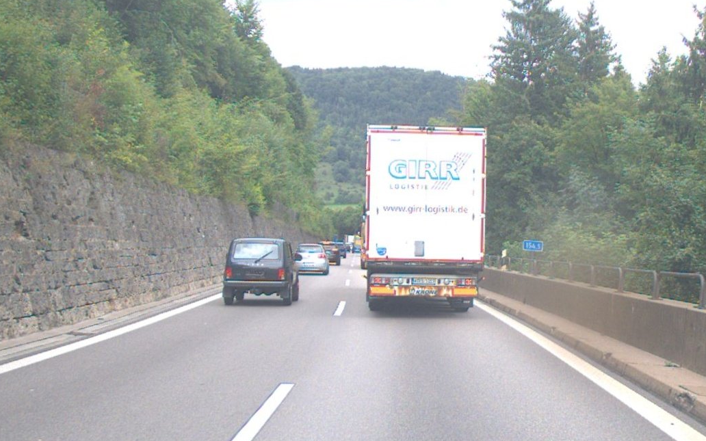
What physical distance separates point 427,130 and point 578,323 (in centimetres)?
514

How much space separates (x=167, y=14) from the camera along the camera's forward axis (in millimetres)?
68557

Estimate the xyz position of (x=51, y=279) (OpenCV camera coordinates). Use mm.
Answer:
(-5163, 977, 19595)

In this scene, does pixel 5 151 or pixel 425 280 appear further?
pixel 425 280

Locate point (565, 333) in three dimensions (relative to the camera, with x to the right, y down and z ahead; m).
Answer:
(3.59, 1.83, 18.44)

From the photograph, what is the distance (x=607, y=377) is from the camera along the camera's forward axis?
515 inches

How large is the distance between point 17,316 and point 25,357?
2.65 m

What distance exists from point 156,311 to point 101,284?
2.11 metres

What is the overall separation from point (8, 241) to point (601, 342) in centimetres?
936

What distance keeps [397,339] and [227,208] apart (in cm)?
3032

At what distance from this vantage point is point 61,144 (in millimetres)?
22407

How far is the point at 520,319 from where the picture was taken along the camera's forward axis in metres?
23.1

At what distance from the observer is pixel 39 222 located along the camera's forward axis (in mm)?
19747

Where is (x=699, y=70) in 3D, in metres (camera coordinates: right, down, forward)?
(13.52, -5.59, 42.26)

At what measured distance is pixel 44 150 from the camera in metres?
21.1

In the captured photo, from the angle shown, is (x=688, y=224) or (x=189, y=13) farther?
(x=189, y=13)

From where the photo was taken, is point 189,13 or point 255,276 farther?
point 189,13

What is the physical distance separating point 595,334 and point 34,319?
910 centimetres

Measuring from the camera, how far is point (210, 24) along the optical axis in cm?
7874

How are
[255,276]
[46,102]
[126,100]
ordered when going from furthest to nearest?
[126,100] → [255,276] → [46,102]

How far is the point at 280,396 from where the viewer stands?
11215mm

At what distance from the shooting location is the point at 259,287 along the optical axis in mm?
26396

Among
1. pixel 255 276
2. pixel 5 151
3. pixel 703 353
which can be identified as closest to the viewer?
pixel 703 353
